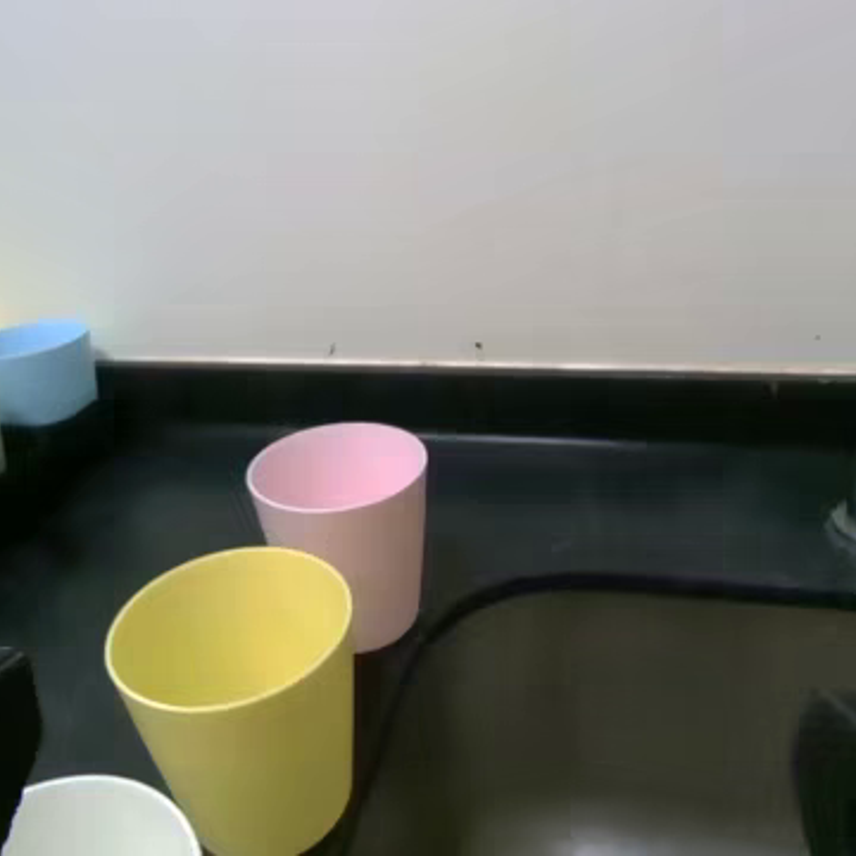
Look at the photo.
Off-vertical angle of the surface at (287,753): 5 degrees
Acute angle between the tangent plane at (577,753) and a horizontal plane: 1 degree
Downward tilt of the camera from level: 28 degrees
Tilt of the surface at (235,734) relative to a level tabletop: 86 degrees
